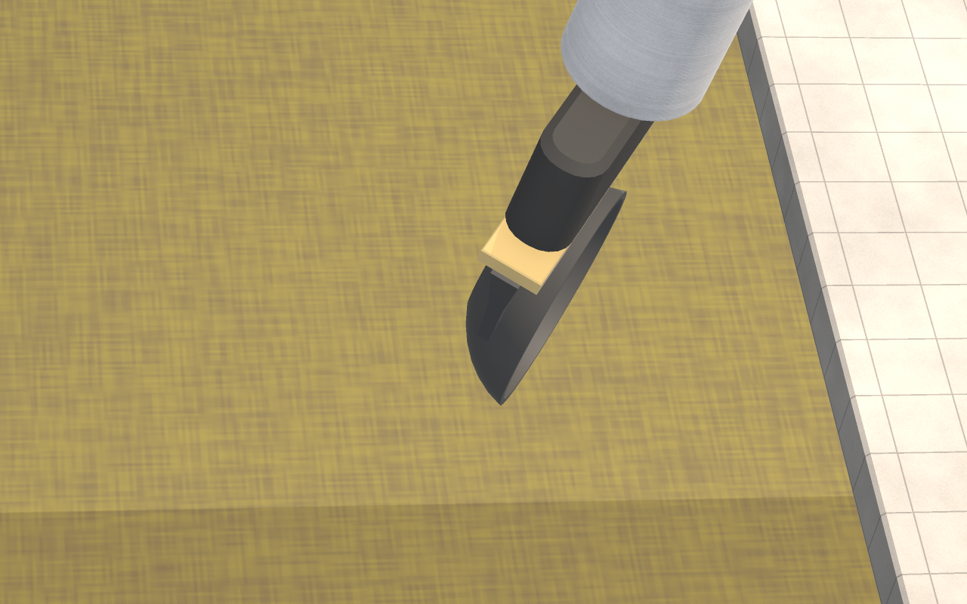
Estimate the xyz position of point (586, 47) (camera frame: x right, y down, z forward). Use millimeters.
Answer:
(34, -84, 1013)

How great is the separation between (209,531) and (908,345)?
108.9 cm

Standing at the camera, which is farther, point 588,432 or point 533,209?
point 588,432

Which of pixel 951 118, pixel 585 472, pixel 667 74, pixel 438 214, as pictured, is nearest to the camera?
pixel 667 74

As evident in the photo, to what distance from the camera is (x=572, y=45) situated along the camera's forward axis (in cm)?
102.2

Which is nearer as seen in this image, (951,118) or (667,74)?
(667,74)

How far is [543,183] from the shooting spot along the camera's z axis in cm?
101.4

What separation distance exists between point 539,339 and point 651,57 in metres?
0.191

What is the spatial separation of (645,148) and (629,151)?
1.708 metres

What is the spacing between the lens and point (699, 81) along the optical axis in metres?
1.016

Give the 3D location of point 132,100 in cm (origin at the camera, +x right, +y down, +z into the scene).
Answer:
(-31.0, -17.8, 271.8)

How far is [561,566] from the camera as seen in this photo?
2.438m

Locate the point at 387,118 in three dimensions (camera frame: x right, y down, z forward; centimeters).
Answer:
(-8.5, -16.3, 274.4)

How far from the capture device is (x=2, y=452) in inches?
96.11

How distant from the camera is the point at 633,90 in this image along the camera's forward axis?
1.012 m

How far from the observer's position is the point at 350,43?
2802mm

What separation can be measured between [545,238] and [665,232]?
1.672 m

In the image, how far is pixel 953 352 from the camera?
1.421 metres

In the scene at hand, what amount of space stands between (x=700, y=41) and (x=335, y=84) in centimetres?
178.4

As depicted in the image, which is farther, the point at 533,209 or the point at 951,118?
the point at 951,118

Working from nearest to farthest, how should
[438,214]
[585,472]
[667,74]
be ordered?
[667,74]
[585,472]
[438,214]

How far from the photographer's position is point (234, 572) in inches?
94.21

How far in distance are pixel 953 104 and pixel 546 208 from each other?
0.558 meters
